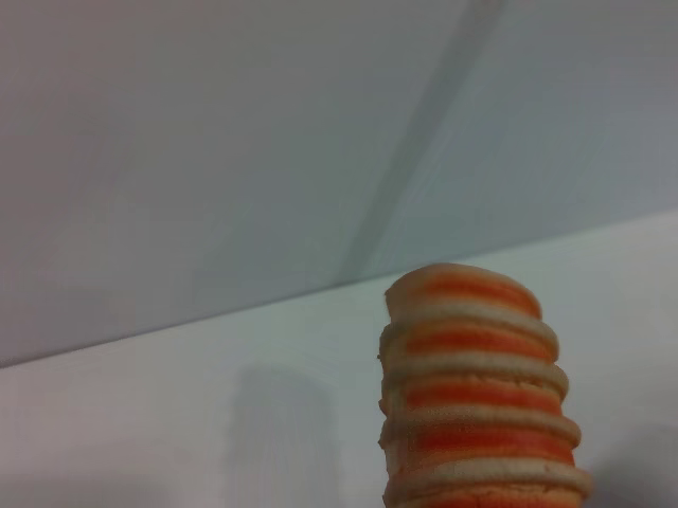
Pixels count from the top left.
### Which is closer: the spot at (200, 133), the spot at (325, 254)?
the spot at (200, 133)

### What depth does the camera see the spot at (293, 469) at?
0.360 m

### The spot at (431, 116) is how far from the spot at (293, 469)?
0.205 m

